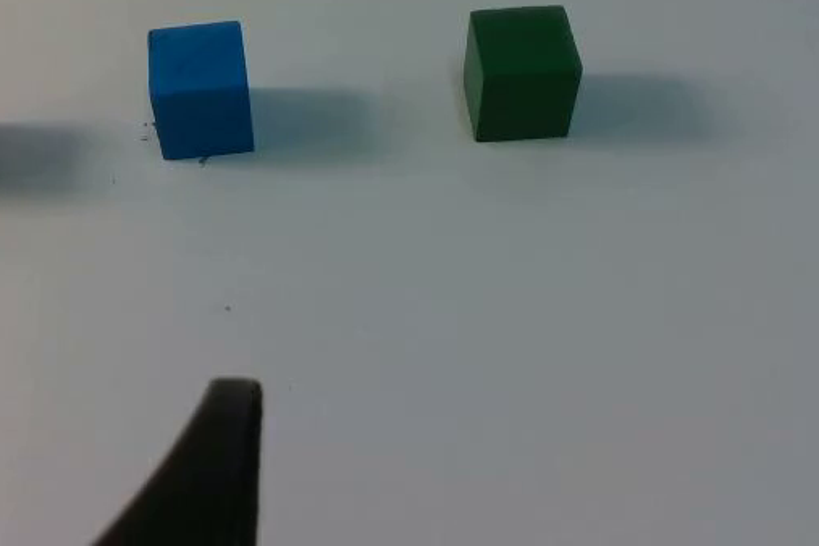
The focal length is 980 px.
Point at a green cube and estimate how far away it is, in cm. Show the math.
Pixel: (524, 71)
Edge pixels: (517, 9), (525, 139)
Apparent span = sqrt((525 - 517)^2 + (139 - 9)^2) = 130 px
True span: about 6.8 cm
Depth = focal length * true span / apparent span = 980 * 6.8 / 130 = 51.3 cm
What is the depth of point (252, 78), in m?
0.563
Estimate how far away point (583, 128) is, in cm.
52.6
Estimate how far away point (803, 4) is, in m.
0.582
